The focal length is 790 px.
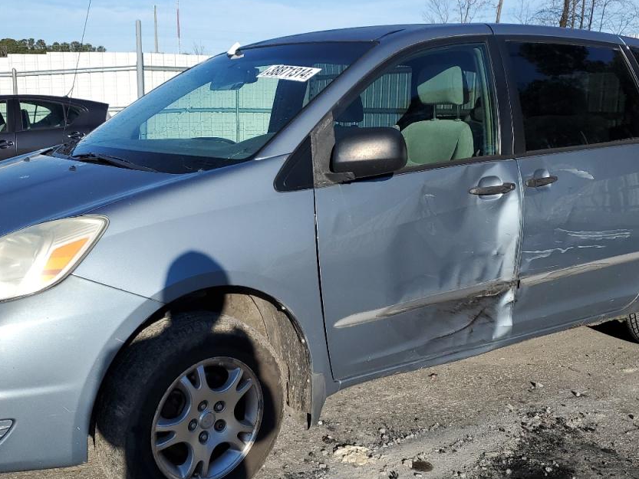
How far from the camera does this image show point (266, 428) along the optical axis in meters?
3.00

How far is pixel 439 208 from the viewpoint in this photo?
3.33 metres

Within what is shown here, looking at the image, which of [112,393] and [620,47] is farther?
[620,47]

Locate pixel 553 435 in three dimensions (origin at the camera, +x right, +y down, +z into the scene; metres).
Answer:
(1.06, 0.89, 3.60)

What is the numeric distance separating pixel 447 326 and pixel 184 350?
1.30 meters

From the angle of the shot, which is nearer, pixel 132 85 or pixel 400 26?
pixel 400 26

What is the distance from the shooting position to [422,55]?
11.5ft

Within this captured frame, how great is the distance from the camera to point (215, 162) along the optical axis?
3043mm

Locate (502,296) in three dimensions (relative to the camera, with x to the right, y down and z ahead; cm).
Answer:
(84, 26, 363)

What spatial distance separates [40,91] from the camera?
16462 millimetres

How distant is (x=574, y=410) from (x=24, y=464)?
2612 millimetres

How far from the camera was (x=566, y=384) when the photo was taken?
4.27m

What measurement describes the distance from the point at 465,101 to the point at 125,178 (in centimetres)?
159

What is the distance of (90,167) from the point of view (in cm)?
320

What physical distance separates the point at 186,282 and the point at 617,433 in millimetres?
2195

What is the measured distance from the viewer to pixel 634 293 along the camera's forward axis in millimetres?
4363

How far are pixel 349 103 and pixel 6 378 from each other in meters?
1.66

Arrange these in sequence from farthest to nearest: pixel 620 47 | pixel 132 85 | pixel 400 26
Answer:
pixel 132 85 → pixel 620 47 → pixel 400 26

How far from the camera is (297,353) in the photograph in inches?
121

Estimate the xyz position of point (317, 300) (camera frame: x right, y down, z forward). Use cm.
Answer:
(-1, 23, 301)

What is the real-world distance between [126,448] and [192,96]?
1890 mm

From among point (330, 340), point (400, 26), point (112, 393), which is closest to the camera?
point (112, 393)
